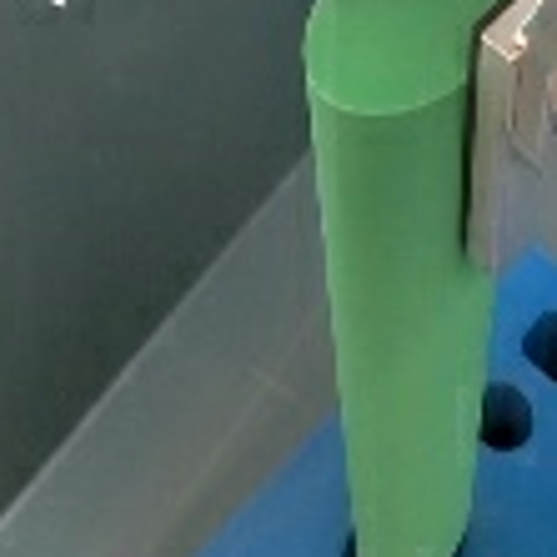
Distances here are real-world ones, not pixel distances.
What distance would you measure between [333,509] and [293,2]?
0.208m

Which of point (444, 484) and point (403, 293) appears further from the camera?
point (444, 484)

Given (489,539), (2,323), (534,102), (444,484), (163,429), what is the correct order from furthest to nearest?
(163,429) → (2,323) → (489,539) → (444,484) → (534,102)

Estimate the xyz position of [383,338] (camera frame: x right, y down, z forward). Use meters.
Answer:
(0.020, 0.009, 0.147)

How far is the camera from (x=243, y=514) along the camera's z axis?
0.257m

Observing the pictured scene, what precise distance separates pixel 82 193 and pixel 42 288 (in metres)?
0.032

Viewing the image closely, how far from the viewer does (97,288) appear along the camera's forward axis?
33.8 cm

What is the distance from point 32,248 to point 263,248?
112mm

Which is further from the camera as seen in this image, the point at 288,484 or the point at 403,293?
the point at 288,484

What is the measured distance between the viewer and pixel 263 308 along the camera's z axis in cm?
36.6

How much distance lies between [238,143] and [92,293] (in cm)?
8.9

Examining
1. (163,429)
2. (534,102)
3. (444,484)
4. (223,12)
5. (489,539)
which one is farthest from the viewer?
(223,12)

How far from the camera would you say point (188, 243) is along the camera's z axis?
14.55 inches

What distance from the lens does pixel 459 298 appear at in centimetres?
14.3

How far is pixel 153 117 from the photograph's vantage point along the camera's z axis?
344 millimetres

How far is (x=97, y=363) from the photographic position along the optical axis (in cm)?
34.4

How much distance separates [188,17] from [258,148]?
0.064 metres

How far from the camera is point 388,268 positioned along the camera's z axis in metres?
0.134

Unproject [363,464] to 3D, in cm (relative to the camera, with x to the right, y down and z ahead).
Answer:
(2.0, 3.3, 18.3)

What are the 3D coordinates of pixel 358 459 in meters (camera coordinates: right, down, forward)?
(0.019, 0.032, 0.184)

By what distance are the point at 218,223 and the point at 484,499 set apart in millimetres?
178

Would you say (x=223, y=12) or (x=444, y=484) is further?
(x=223, y=12)

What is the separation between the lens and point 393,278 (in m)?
0.135
